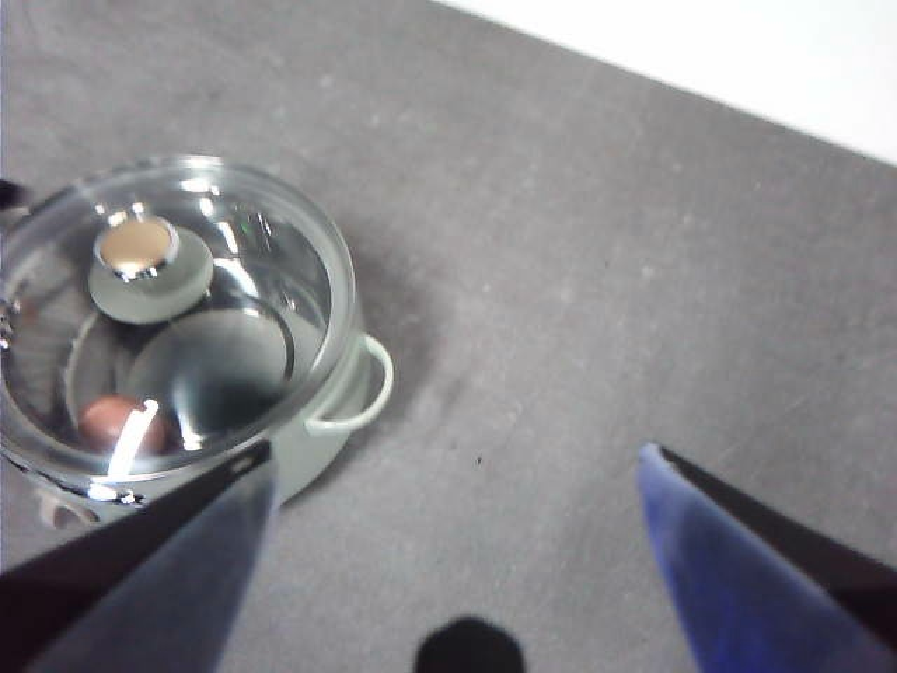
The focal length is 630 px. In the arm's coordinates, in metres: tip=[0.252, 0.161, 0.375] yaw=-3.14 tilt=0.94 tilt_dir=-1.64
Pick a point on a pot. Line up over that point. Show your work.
Pot: pixel (338, 412)
Where the gripper would land: (399, 653)
Gap right in the picture ≈ -0.050 m
Gap up in the picture ≈ 0.125 m
Picture right, in the arm's axes = (cos(yaw), sin(yaw)) = (cos(-3.14), sin(-3.14)) = (-1.000, -0.002)
Picture up, in the arm's axes = (-sin(yaw), cos(yaw)) = (0.002, -1.000)
Move = gap right × picture right + gap up × picture up = -0.050 × (-1.000, -0.002) + 0.125 × (0.002, -1.000) = (0.050, -0.125) m
Target = tip + move = (0.252, 0.161) + (0.050, -0.125) = (0.302, 0.036) m
Length of the move = √(0.050² + (-0.125)²) = 0.135 m
Lined up before moving (within 0.02 m)? 0.135 ≥ 0.02, so no
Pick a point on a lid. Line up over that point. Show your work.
Lid: pixel (268, 268)
Where the gripper would land: (399, 653)
Gap right in the picture ≈ -0.122 m
Gap up in the picture ≈ 0.264 m
Picture right, in the arm's axes = (cos(yaw), sin(yaw)) = (cos(-3.14), sin(-3.14)) = (-1.000, -0.002)
Picture up, in the arm's axes = (-sin(yaw), cos(yaw)) = (0.002, -1.000)
Move = gap right × picture right + gap up × picture up = -0.122 × (-1.000, -0.002) + 0.264 × (0.002, -1.000) = (0.123, -0.264) m
Target = tip + move = (0.252, 0.161) + (0.123, -0.264) = (0.375, -0.103) m
Length of the move = √(0.123² + (-0.264)²) = 0.291 m
Lined up before moving (within 0.02 m)? 0.291 ≥ 0.02, so no
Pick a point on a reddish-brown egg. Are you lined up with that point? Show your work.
Reddish-brown egg: pixel (119, 422)
Where the gripper would land: (399, 653)
Gap right in the picture ≈ -0.193 m
Gap up in the picture ≈ 0.124 m
Picture right, in the arm's axes = (cos(yaw), sin(yaw)) = (cos(-3.14), sin(-3.14)) = (-1.000, -0.002)
Picture up, in the arm's axes = (-sin(yaw), cos(yaw)) = (0.002, -1.000)
Move = gap right × picture right + gap up × picture up = -0.193 × (-1.000, -0.002) + 0.124 × (0.002, -1.000) = (0.193, -0.124) m
Target = tip + move = (0.252, 0.161) + (0.193, -0.124) = (0.445, 0.037) m
Length of the move = √(0.193² + (-0.124)²) = 0.229 m
Lined up (within 0.02 m)? 0.229 ≥ 0.02, so no
